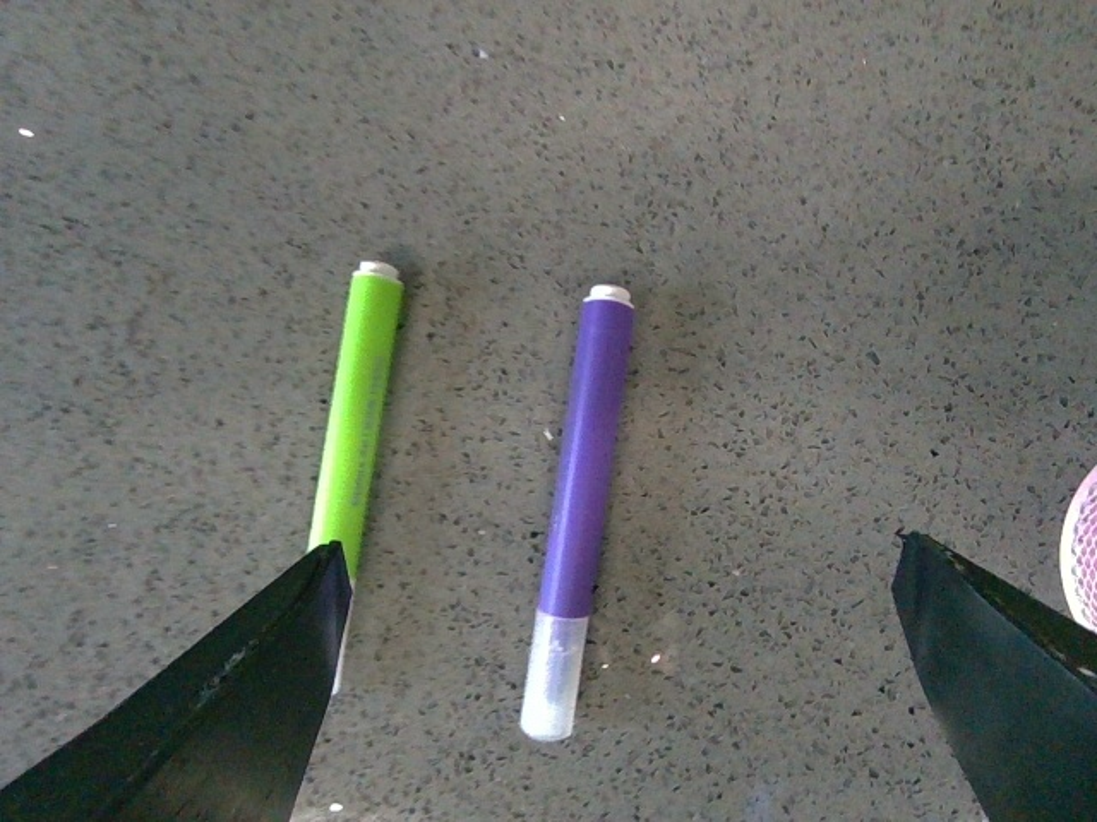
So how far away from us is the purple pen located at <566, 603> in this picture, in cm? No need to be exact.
Roughly 19 cm from the viewpoint.
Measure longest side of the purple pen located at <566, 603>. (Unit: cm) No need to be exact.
It's about 13 cm long.
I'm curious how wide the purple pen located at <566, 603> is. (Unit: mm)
Probably around 14 mm.
